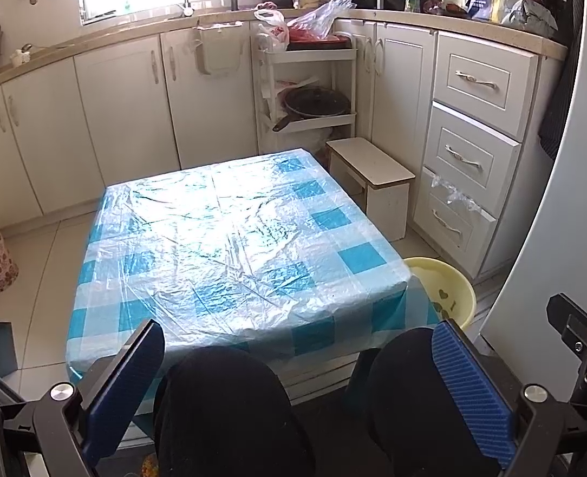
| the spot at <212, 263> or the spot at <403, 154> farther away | The spot at <403, 154> |
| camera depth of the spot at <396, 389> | 12.6 inches |
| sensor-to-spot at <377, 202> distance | 42.5 inches |
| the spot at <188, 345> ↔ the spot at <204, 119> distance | 46.5 inches |
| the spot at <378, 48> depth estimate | 41.0 inches |
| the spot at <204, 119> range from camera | 52.8 inches |
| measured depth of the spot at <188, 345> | 15.0 inches |
